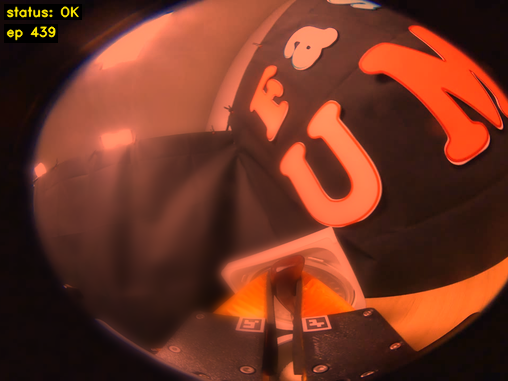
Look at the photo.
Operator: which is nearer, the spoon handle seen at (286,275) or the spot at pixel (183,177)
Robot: the spoon handle seen at (286,275)
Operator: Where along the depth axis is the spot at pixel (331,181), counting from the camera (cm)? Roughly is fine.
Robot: around 39 cm
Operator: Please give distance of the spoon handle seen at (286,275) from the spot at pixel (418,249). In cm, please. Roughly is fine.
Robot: around 35 cm
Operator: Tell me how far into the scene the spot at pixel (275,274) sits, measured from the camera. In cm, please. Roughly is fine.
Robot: around 11 cm
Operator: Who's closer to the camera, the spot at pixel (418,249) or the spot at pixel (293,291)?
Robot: the spot at pixel (293,291)
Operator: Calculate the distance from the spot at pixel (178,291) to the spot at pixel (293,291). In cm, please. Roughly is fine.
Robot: around 65 cm
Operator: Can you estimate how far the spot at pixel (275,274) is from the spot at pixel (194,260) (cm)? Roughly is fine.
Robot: around 67 cm
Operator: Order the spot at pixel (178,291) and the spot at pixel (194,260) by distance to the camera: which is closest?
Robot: the spot at pixel (178,291)
